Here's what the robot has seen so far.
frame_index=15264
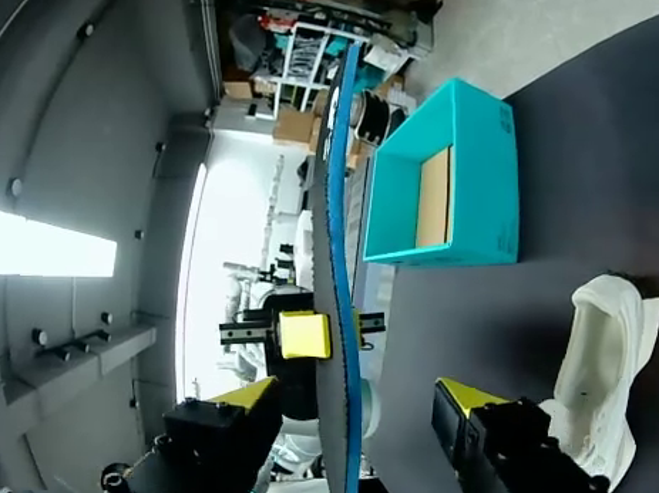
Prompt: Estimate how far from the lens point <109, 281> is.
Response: 3.30m

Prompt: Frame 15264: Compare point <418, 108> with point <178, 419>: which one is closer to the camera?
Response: point <178, 419>

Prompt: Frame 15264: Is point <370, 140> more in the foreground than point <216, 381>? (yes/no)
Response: yes

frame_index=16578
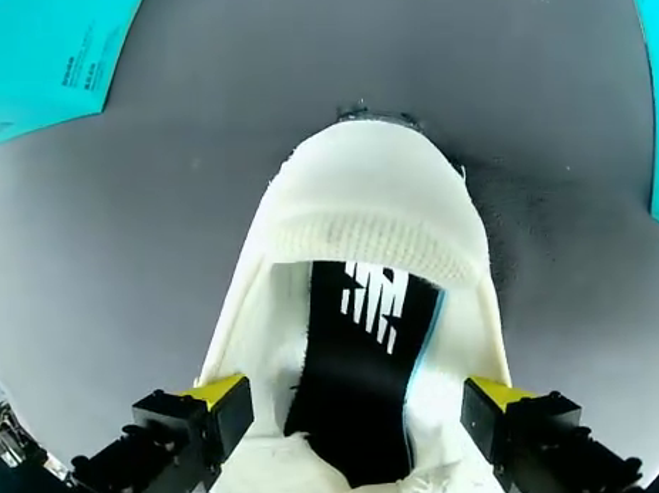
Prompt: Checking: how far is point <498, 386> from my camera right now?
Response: 0.08m

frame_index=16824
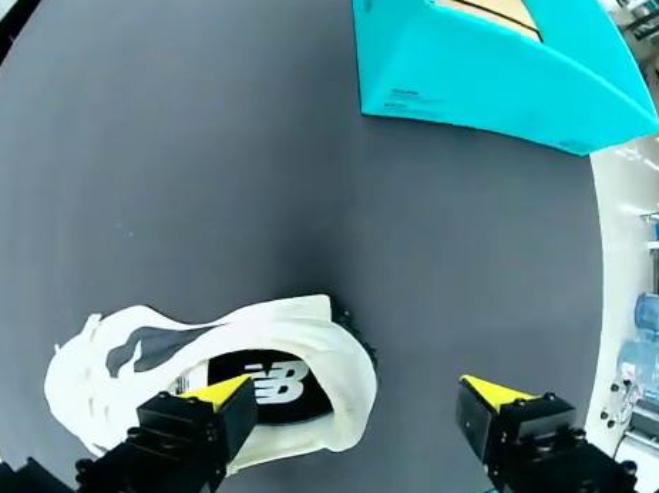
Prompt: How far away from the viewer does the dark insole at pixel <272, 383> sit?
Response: 0.18m

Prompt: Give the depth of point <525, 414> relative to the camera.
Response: 0.06m

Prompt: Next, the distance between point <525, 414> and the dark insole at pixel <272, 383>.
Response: 0.16m

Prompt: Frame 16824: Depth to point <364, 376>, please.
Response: 0.14m

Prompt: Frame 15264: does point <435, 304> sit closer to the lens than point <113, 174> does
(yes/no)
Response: yes

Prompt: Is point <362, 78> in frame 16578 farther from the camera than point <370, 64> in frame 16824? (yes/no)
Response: no

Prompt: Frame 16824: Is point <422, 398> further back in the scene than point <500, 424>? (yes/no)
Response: yes

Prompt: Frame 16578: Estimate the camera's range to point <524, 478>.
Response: 0.05m

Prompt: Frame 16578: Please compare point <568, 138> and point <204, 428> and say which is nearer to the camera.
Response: point <204, 428>

